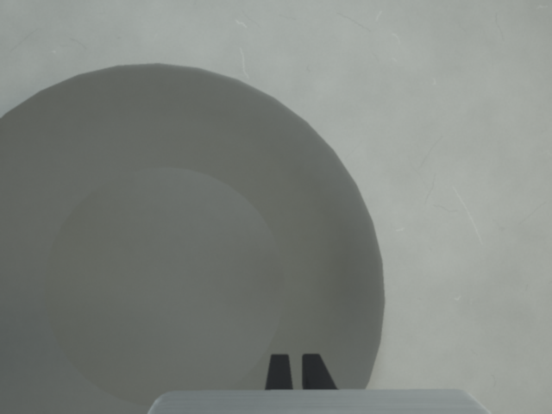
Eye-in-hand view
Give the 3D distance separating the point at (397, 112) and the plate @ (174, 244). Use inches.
5.7 inches

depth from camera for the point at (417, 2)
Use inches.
7.7 inches

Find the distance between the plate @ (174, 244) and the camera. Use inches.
7.4 inches

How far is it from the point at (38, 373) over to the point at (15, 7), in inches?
8.0 inches

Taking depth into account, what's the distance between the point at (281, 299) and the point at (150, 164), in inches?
4.1 inches

